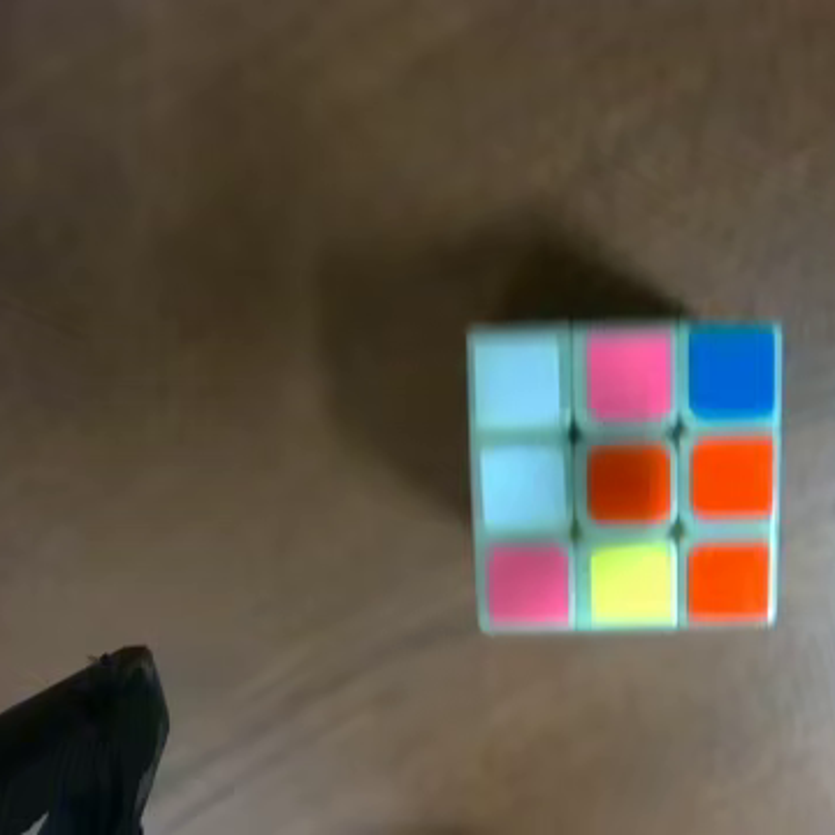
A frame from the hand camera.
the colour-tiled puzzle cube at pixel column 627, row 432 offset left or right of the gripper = right: 1.8 centimeters
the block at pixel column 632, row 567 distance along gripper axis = 4.3 centimeters
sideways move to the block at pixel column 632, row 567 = right: 2.0 centimeters
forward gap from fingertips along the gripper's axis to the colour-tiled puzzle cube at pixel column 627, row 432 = 5.0 centimeters
